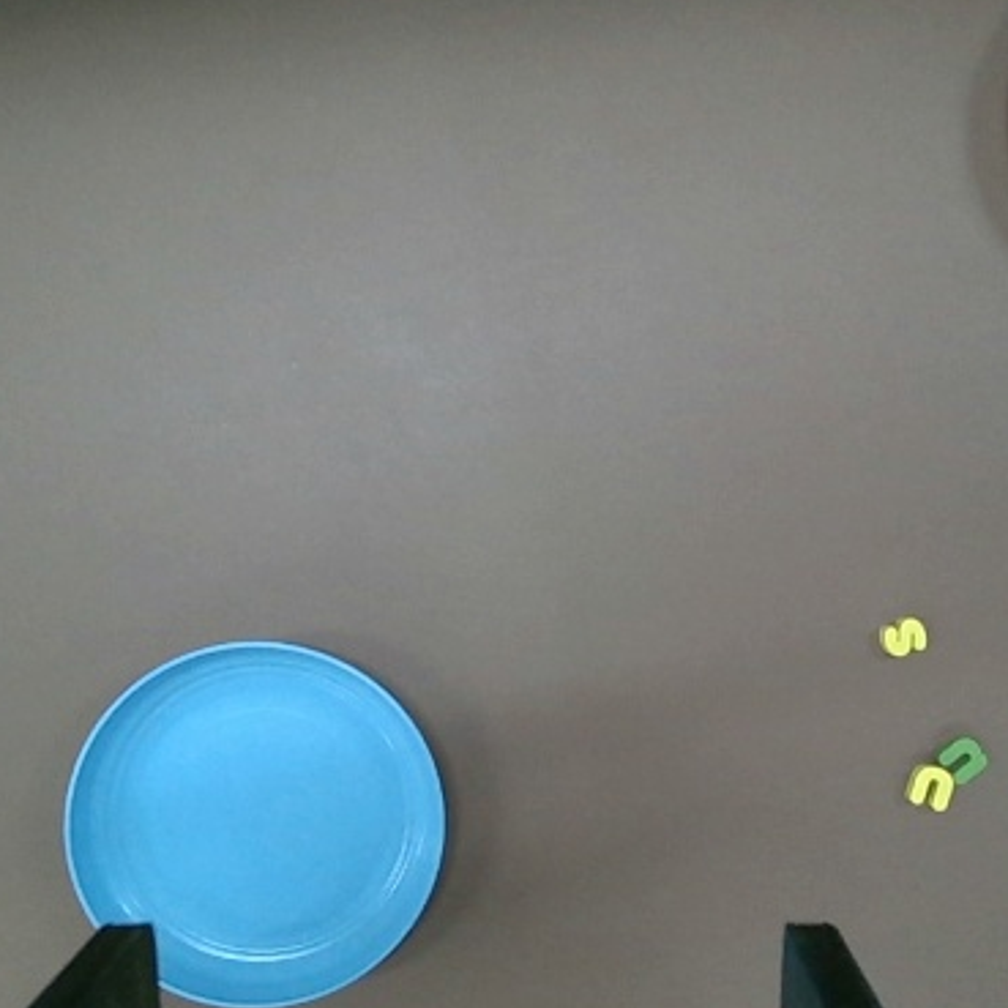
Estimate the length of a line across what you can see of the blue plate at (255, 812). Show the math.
True size ≈ 19.8 cm
Opposite edges: (126, 693), (387, 953)
Size in the image = √((387 - 126)² + (953 - 693)²) = 368 px
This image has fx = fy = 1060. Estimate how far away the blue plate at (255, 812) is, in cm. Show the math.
Depth = focal length × true size / size in the image = 1060 × 19.8 / 368 = 57.0 cm
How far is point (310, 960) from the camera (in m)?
0.579
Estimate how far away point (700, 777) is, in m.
0.604
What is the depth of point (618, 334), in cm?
59.0
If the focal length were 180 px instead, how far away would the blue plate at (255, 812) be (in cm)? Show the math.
Depth = focal length × true size / size in the image = 180 × 19.8 / 368 = 9.7 cm
